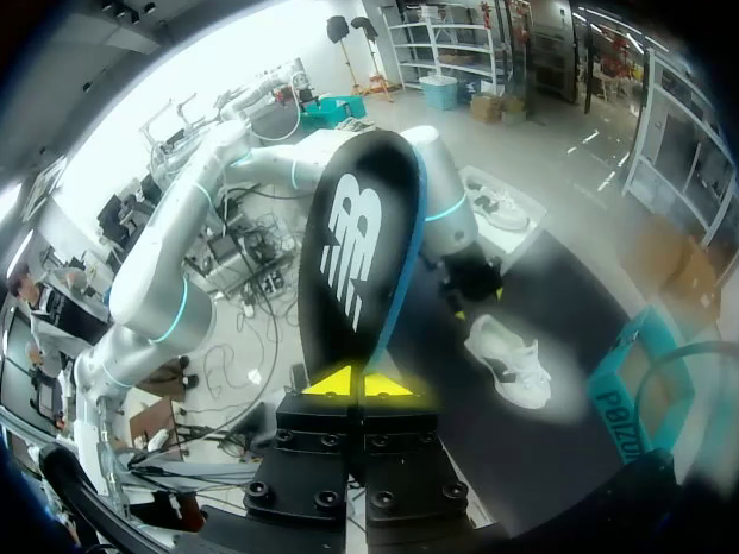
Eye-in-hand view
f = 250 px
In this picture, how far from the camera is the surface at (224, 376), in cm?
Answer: about 157.9 cm
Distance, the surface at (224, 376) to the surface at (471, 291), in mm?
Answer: about 1866 mm
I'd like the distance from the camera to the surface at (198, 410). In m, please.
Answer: about 1.446 m
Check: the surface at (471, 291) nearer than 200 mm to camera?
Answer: no
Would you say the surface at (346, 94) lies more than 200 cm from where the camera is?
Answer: yes
